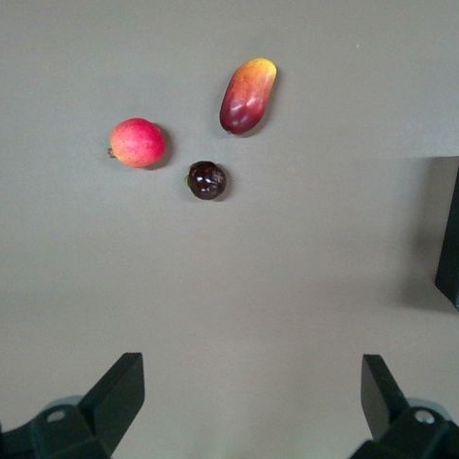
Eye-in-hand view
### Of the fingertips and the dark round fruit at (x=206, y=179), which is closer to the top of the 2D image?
the dark round fruit at (x=206, y=179)

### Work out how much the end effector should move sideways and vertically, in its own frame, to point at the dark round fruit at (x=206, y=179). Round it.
0.10 metres to the left, 0.11 metres up

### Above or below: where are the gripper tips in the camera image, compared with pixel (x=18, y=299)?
below

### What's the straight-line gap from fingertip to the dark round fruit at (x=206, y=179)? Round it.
0.44 metres

